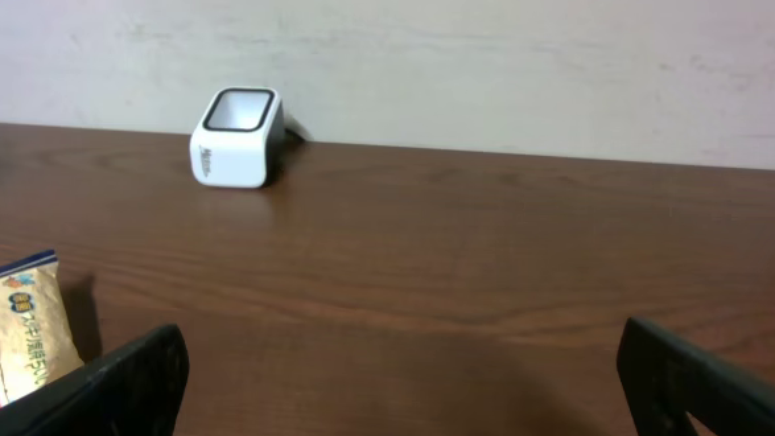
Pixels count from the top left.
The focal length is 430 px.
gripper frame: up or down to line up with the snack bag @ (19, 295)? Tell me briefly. You'd move down.
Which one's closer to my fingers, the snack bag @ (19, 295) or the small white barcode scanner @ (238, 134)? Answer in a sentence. Between the small white barcode scanner @ (238, 134) and the snack bag @ (19, 295), the end-of-arm tool is nearest to the snack bag.
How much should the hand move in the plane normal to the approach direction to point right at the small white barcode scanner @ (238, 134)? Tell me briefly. The gripper should go 17.7 cm left and 5.4 cm down.
